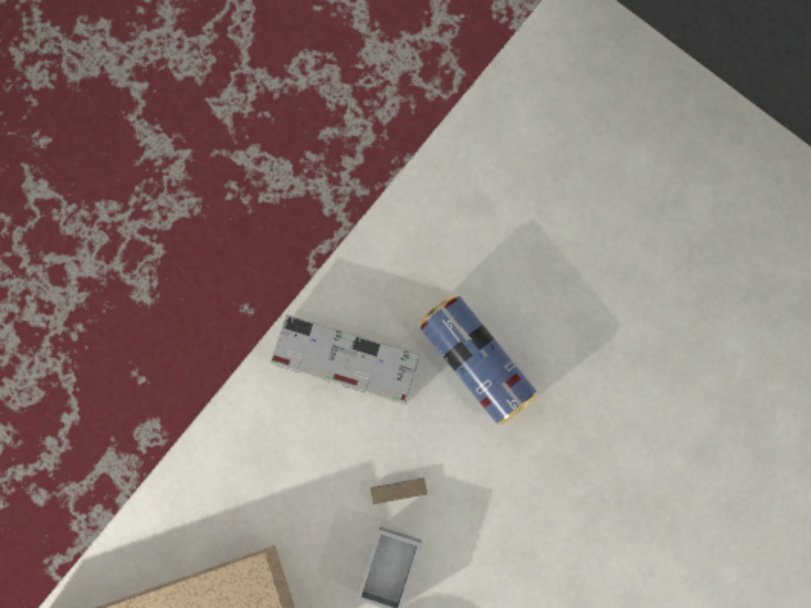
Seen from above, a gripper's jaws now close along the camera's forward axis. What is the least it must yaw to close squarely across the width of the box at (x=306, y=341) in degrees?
17
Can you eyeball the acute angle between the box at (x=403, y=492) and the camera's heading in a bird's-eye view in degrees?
83
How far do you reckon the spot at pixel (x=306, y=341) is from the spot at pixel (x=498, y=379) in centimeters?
19.6
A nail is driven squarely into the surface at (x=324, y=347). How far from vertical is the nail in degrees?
0
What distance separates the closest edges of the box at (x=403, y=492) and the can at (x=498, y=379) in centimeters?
9.1
